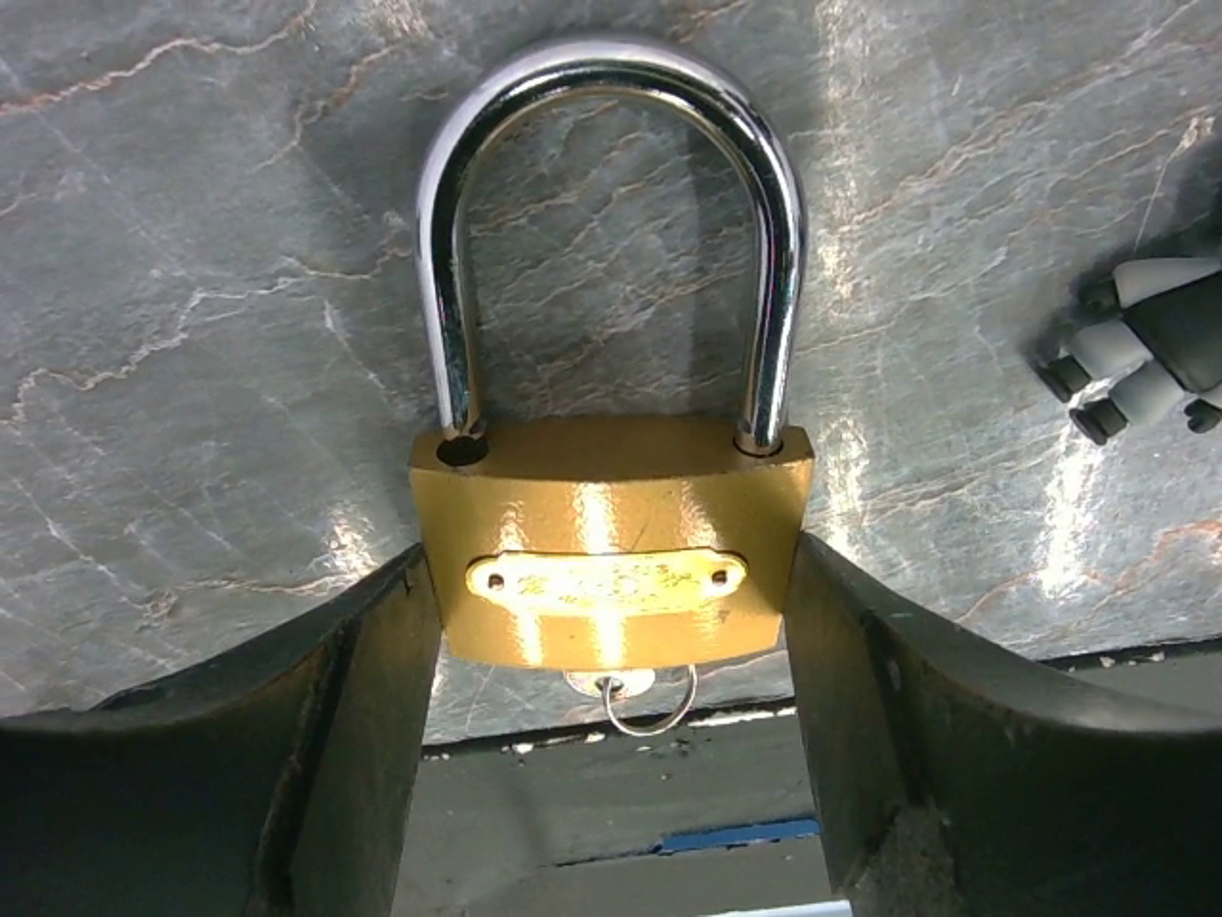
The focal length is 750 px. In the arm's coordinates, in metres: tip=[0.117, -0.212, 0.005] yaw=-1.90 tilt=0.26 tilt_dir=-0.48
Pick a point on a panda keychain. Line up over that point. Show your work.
Panda keychain: at (1165, 335)
Going straight down, the gripper lands at: (613, 554)
Offset right in the image ≈ 0.082 m
Offset up in the image ≈ 0.053 m
Image right, in the arm's axes = (cos(yaw), sin(yaw)) = (cos(-1.90), sin(-1.90)) = (-0.323, -0.946)
Image up, in the arm's axes = (-sin(yaw), cos(yaw)) = (0.946, -0.323)
Move = offset right · image right + offset up · image up = 0.082 · (-0.323, -0.946) + 0.053 · (0.946, -0.323) = (0.024, -0.095) m
Goal = tip + move = (0.117, -0.212) + (0.024, -0.095) = (0.141, -0.307) m
Distance to move = √(0.024² + (-0.095)²) = 0.098 m
Lined up before the move (within 0.02 m)? 0.098 ≥ 0.02, so no
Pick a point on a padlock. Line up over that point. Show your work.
Padlock: at (596, 543)
Going straight down, the gripper lands at: (613, 554)
Offset right in the image ≈ -0.004 m
Offset up in the image ≈ 0.020 m
Image right, in the arm's axes = (cos(yaw), sin(yaw)) = (cos(-1.90), sin(-1.90)) = (-0.323, -0.946)
Image up, in the arm's axes = (-sin(yaw), cos(yaw)) = (0.946, -0.323)
Move = offset right · image right + offset up · image up = -0.004 · (-0.323, -0.946) + 0.020 · (0.946, -0.323) = (0.020, -0.003) m
Goal = tip + move = (0.117, -0.212) + (0.020, -0.003) = (0.137, -0.215) m
Distance to move = √(0.020² + (-0.003)²) = 0.02022 m
Lined up before the move (within 0.02 m)? 0.02022 ≥ 0.02, so no
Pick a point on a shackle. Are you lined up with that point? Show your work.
Shackle: at (608, 65)
Going straight down, the gripper lands at: (613, 554)
Offset right in the image ≈ -0.001 m
Offset up in the image ≈ 0.089 m
Image right, in the arm's axes = (cos(yaw), sin(yaw)) = (cos(-1.90), sin(-1.90)) = (-0.323, -0.946)
Image up, in the arm's axes = (-sin(yaw), cos(yaw)) = (0.946, -0.323)
Move = offset right · image right + offset up · image up = -0.001 · (-0.323, -0.946) + 0.089 · (0.946, -0.323) = (0.085, -0.028) m
Goal = tip + move = (0.117, -0.212) + (0.085, -0.028) = (0.202, -0.240) m
Distance to move = √(0.085² + (-0.028)²) = 0.089 m
Lined up (within 0.02 m)? 0.089 ≥ 0.02, so no
